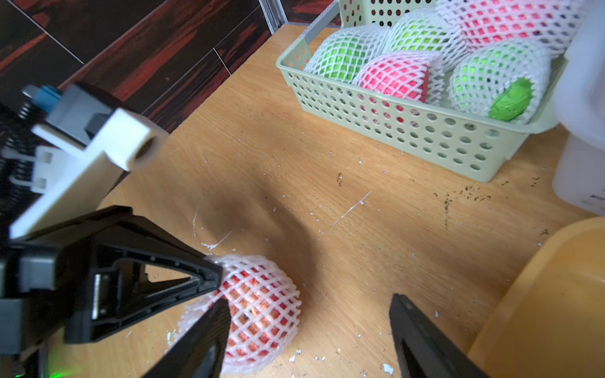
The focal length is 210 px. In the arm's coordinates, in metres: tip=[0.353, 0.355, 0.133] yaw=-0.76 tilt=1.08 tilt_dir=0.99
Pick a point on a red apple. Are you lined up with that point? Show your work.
Red apple: pixel (261, 314)
Where the gripper would land, going straight down: (351, 323)
Error right in the image ≈ -0.054 m
Error up in the image ≈ 0.002 m
Image right, in the arm's axes = (cos(yaw), sin(yaw)) = (cos(-0.76), sin(-0.76)) = (0.725, -0.689)
Image up, in the arm's axes = (-sin(yaw), cos(yaw)) = (0.689, 0.725)
Move = error right * image right + error up * image up = -0.054 * (0.725, -0.689) + 0.002 * (0.689, 0.725) = (-0.038, 0.039) m
New position = tip + move = (0.353, 0.355) + (-0.038, 0.039) = (0.315, 0.394) m
Distance to move = sqrt((-0.038)^2 + 0.039^2) = 0.054 m
Lined up (within 0.02 m)? 0.054 >= 0.02, so no
